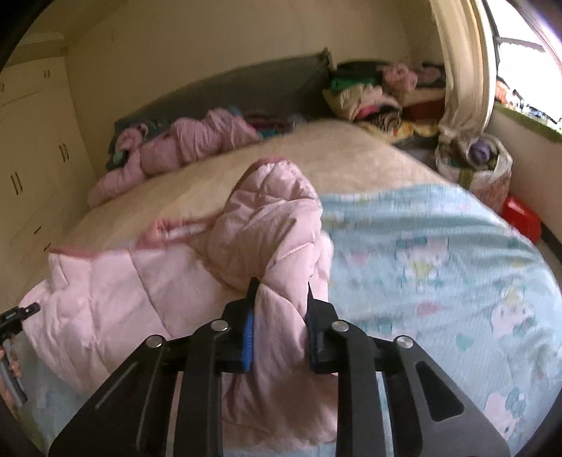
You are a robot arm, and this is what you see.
Point column 160, row 129 is at a depth of 1.36 metres.
Along the camera's viewing axis, point column 113, row 244 is 0.55 metres out.
The range from the camera to point column 455, row 155 is 0.90 metres.
From where the picture was taken, point column 169, row 132 is about 1.19 metres away.
In this photo, of point column 155, row 87 and point column 347, row 337, the more distant one is point column 155, row 87.
The picture puts point column 294, row 52 at a depth of 1.42 metres.
